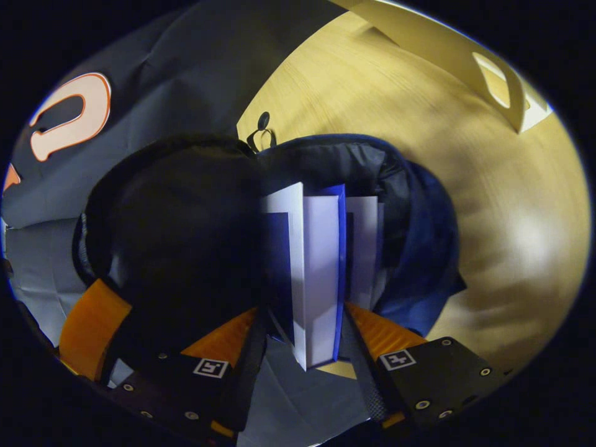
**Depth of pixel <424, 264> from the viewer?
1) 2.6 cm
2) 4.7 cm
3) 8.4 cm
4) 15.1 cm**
4) 15.1 cm

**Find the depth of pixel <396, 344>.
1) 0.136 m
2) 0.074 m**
2) 0.074 m

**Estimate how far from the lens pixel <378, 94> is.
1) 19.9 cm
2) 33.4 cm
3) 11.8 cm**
1) 19.9 cm

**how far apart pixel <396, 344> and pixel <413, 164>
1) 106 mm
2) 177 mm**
2) 177 mm

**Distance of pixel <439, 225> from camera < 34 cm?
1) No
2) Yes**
2) Yes

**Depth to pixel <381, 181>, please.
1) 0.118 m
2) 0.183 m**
2) 0.183 m

